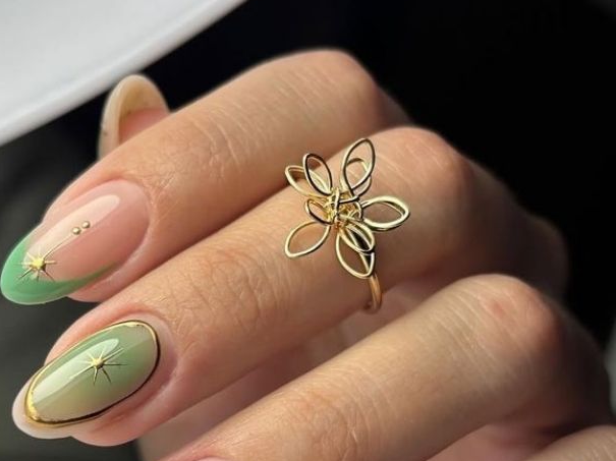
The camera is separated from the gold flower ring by 173 mm.
